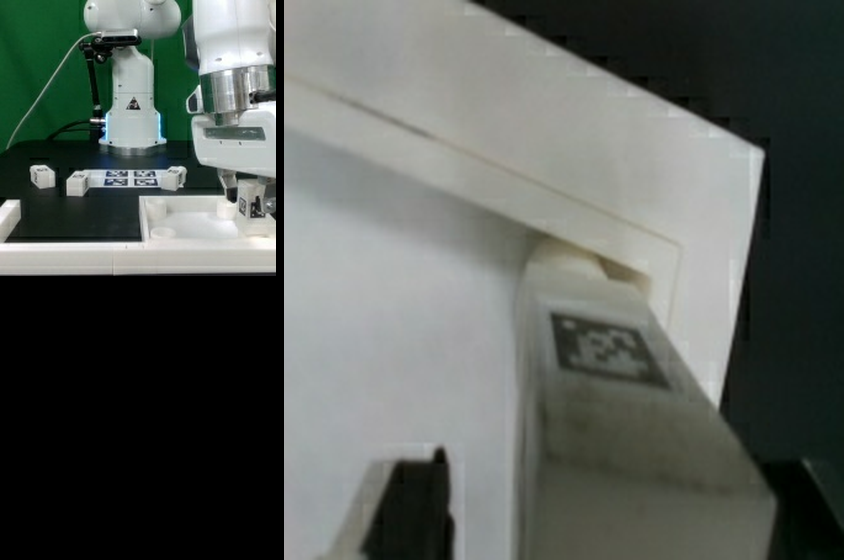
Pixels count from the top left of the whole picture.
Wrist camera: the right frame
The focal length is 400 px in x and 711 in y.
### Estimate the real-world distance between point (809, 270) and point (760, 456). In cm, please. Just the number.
4.5

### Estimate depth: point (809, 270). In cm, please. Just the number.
15.2

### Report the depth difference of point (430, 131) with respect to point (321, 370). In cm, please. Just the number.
-3.1

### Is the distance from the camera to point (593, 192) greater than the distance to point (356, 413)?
no

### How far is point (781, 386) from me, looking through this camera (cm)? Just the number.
15.7

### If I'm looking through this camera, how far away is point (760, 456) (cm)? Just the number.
16.0

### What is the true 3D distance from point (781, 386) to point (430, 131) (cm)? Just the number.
13.8

